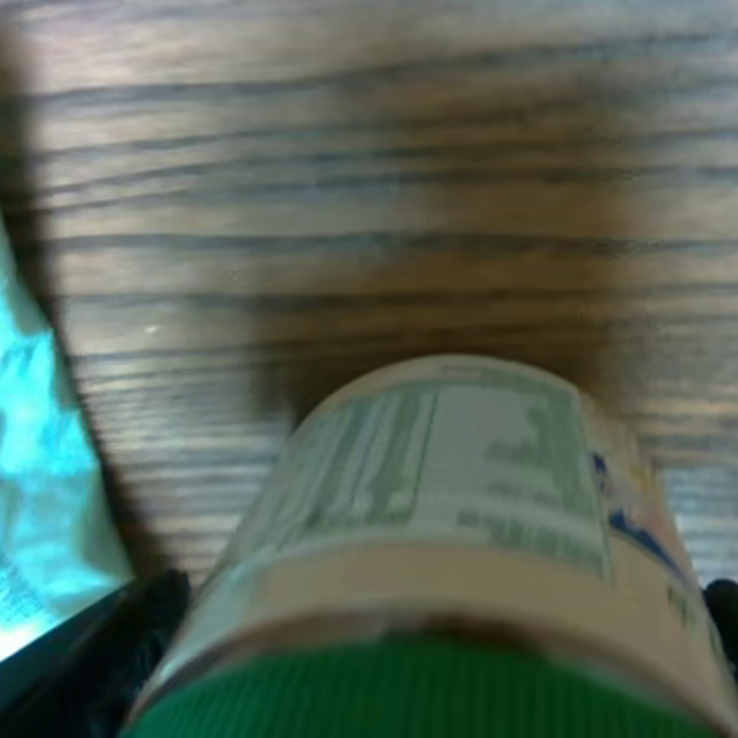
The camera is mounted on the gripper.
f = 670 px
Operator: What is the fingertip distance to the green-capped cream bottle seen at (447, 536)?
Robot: About 36 mm from the green-capped cream bottle seen at (447, 536).
